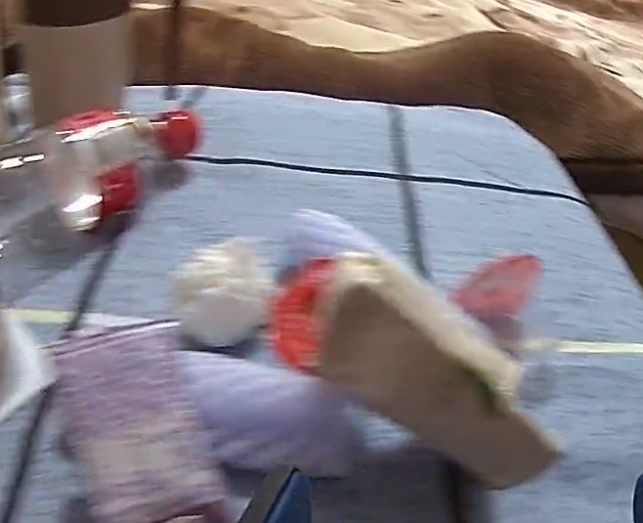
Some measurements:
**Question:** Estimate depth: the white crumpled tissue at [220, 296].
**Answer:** 0.24 m.

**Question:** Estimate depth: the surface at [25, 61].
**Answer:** 0.35 m.

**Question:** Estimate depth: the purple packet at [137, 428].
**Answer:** 0.14 m.

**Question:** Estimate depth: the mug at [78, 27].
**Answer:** 0.34 m.

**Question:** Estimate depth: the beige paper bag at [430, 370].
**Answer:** 0.17 m.

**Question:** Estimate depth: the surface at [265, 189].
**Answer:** 0.36 m.

